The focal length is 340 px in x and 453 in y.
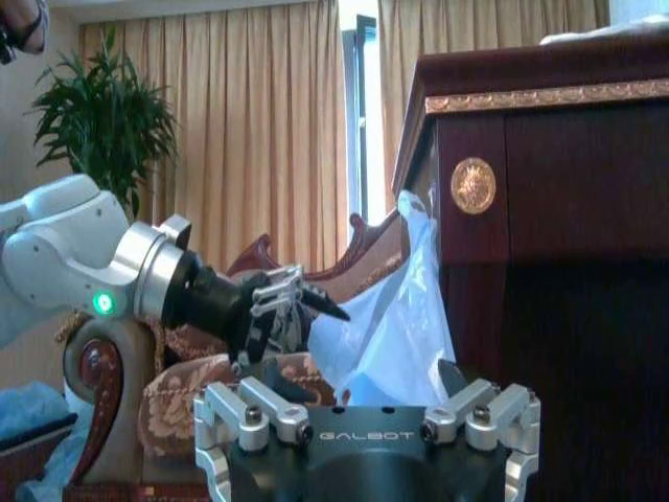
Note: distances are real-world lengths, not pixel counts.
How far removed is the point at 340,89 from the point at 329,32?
0.365m

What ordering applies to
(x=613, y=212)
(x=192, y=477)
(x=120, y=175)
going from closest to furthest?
1. (x=613, y=212)
2. (x=192, y=477)
3. (x=120, y=175)

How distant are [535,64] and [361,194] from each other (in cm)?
237.7

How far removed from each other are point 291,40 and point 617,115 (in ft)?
8.984

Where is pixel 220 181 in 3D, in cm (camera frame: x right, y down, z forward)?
(-95.5, -46.1, 274.1)

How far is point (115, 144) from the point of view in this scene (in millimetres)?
2044

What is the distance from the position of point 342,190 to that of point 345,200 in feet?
0.197

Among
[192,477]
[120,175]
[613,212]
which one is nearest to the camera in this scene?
[613,212]

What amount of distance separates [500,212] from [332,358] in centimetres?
23.2

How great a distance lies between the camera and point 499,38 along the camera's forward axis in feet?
8.576

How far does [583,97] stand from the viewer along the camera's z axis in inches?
13.21

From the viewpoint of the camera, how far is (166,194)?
9.046 ft

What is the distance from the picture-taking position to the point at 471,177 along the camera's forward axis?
34.6 cm

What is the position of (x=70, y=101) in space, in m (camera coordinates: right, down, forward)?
(-1.525, -0.664, 1.920)

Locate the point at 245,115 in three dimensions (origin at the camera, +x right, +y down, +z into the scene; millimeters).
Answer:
(-749, -855, 2725)

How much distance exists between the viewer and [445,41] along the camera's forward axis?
263.5cm

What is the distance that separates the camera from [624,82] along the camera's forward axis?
0.333 meters

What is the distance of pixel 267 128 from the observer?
2706 millimetres

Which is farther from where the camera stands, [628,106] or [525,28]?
[525,28]

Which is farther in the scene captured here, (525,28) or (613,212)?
(525,28)

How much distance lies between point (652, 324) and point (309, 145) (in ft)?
8.166

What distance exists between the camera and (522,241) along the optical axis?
342 mm
